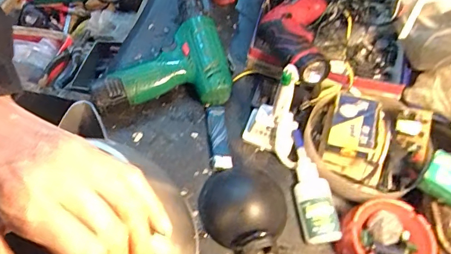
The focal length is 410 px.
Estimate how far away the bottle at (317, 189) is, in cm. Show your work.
Edge pixels: (297, 128), (325, 244)
True size ≈ 13.5 cm
Size in the image = √((325 - 297)² + (244 - 128)²) = 119 px
Depth = focal length × true size / size in the image = 410 × 13.5 / 119 = 46.5 cm
